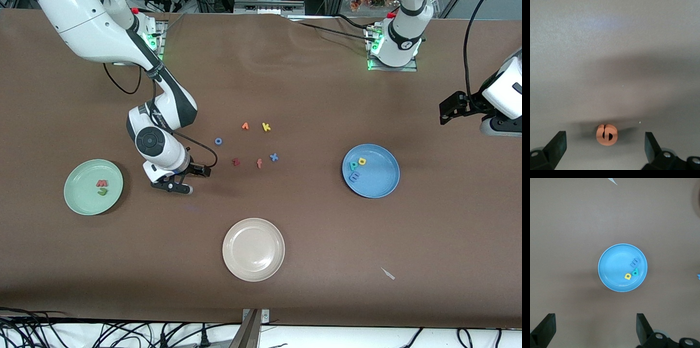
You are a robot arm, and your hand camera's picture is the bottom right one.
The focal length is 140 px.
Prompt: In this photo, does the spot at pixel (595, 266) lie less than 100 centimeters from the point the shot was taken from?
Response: Yes

